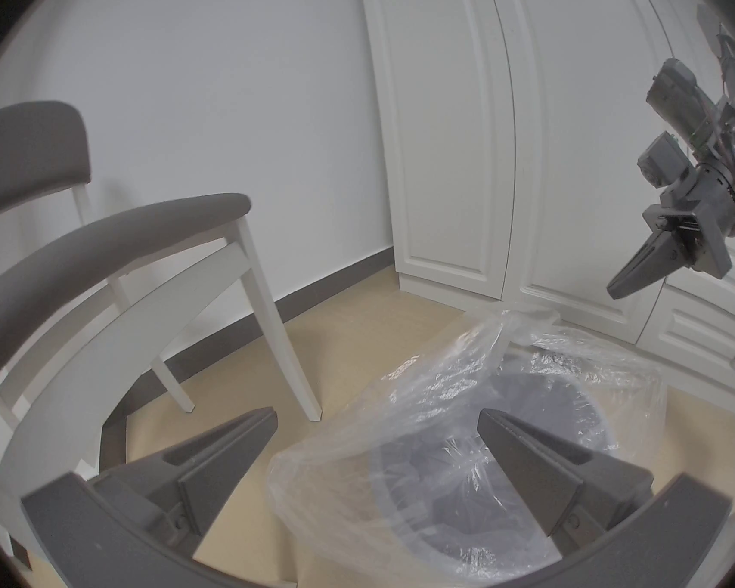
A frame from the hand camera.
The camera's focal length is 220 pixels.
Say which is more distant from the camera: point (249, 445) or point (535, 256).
point (535, 256)

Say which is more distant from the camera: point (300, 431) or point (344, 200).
point (344, 200)

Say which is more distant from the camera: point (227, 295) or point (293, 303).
point (293, 303)

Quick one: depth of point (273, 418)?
~0.086 metres

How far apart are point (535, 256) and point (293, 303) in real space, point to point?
~0.776 metres

